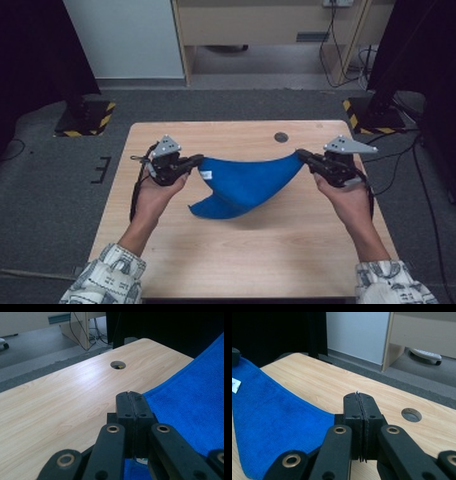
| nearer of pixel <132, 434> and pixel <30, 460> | pixel <132, 434> |
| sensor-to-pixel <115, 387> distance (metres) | 0.398 |
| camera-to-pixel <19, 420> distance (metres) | 0.305 |
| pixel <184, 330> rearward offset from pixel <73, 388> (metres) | 0.760 |
